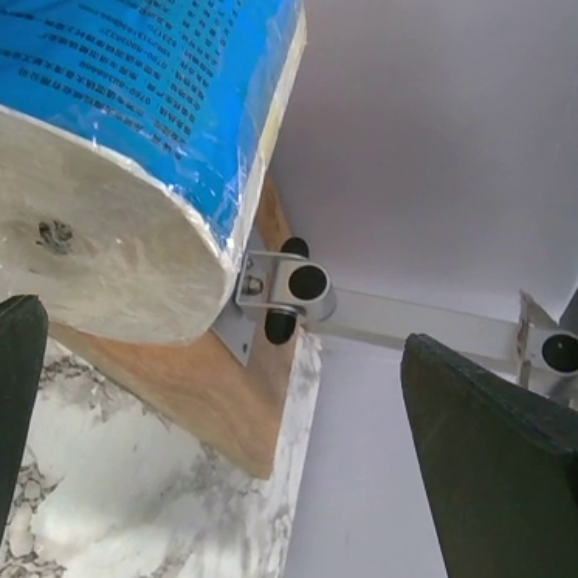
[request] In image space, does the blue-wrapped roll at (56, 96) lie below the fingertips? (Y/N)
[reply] N.
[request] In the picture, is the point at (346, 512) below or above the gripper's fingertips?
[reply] The point at (346, 512) appears below the gripper's fingertips in the picture.
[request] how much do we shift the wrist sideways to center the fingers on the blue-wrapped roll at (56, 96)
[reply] I'd say 31mm left.
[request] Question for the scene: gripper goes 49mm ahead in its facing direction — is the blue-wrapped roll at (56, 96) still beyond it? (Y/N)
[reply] N
